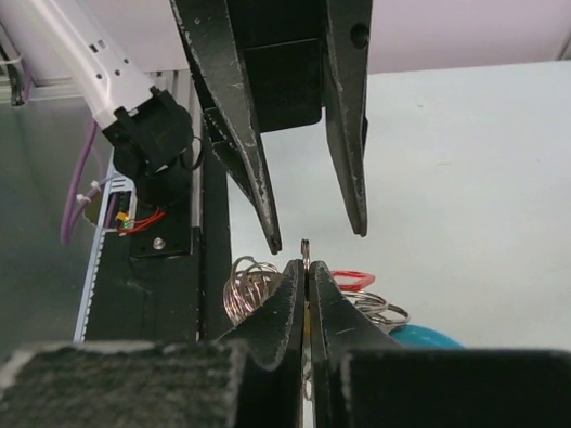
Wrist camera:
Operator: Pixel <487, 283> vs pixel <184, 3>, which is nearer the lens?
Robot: Pixel <184, 3>.
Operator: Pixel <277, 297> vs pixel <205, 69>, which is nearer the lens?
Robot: Pixel <277, 297>.
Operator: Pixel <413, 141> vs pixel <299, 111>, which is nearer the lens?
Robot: Pixel <299, 111>.
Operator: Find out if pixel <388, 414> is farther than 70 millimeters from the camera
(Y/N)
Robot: N.
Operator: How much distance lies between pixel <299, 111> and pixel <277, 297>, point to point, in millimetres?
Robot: Roughly 146 millimeters.
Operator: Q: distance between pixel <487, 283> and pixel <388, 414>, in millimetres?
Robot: Roughly 502 millimeters.
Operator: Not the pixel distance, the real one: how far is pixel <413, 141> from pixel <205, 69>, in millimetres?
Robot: Roughly 521 millimeters.
